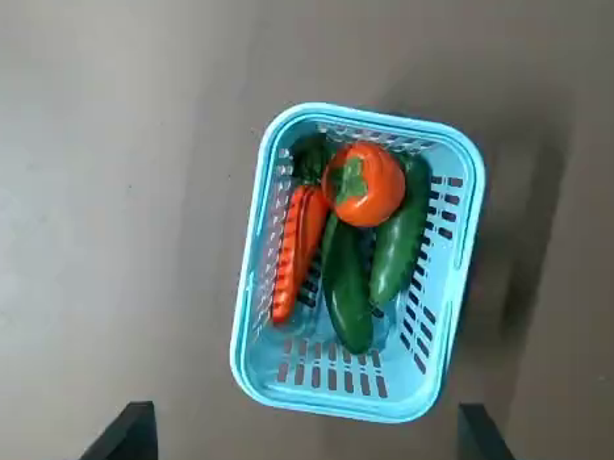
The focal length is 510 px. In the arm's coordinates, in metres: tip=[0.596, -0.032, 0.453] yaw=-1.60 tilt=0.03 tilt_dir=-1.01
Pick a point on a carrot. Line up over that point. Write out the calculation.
Carrot: pixel (308, 204)
Where the gripper would land: (322, 241)
Error right in the image: about -0.015 m
Error up in the image: about 0.043 m
Image right, in the arm's axes = (cos(yaw), sin(yaw)) = (cos(-1.60), sin(-1.60)) = (-0.029, -1.000)
Image up, in the arm's axes = (-sin(yaw), cos(yaw)) = (1.000, -0.029)
Move = error right * image right + error up * image up = -0.015 * (-0.029, -1.000) + 0.043 * (1.000, -0.029) = (0.043, 0.014) m
Target = tip + move = (0.596, -0.032) + (0.043, 0.014) = (0.639, -0.018) m
Length of the move = sqrt(0.043^2 + 0.014^2) = 0.045 m
Lined up to begin with (within 0.02 m)? 0.045 >= 0.02, so no
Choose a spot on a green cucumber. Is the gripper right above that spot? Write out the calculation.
Green cucumber: pixel (343, 276)
Where the gripper would land: (322, 241)
Error right in the image: about 0.023 m
Error up in the image: about -0.038 m
Image right, in the arm's axes = (cos(yaw), sin(yaw)) = (cos(-1.60), sin(-1.60)) = (-0.029, -1.000)
Image up, in the arm's axes = (-sin(yaw), cos(yaw)) = (1.000, -0.029)
Move = error right * image right + error up * image up = 0.023 * (-0.029, -1.000) + (-0.038) * (1.000, -0.029) = (-0.039, -0.022) m
Target = tip + move = (0.596, -0.032) + (-0.039, -0.022) = (0.557, -0.054) m
Length of the move = sqrt((-0.039)^2 + (-0.022)^2) = 0.045 m
Lined up (within 0.02 m)? 0.045 >= 0.02, so no
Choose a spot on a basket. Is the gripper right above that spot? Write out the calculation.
Basket: pixel (293, 366)
Where the gripper would land: (322, 241)
Error right in the image: about -0.030 m
Error up in the image: about -0.123 m
Image right, in the arm's axes = (cos(yaw), sin(yaw)) = (cos(-1.60), sin(-1.60)) = (-0.029, -1.000)
Image up, in the arm's axes = (-sin(yaw), cos(yaw)) = (1.000, -0.029)
Move = error right * image right + error up * image up = -0.030 * (-0.029, -1.000) + (-0.123) * (1.000, -0.029) = (-0.122, 0.034) m
Target = tip + move = (0.596, -0.032) + (-0.122, 0.034) = (0.474, 0.002) m
Length of the move = sqrt((-0.122)^2 + 0.034^2) = 0.127 m
Lined up (within 0.02 m)? 0.127 >= 0.02, so no
